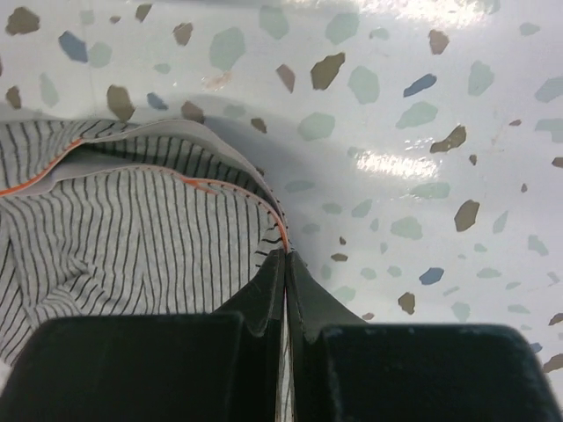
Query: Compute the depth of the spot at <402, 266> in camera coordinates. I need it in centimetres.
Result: Roughly 22 centimeters
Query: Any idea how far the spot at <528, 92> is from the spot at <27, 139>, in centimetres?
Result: Roughly 27 centimeters
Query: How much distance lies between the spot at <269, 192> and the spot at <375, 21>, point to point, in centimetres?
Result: Roughly 9 centimeters
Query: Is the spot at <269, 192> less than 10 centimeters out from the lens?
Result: No
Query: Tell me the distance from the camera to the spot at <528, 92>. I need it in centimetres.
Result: Roughly 17 centimeters
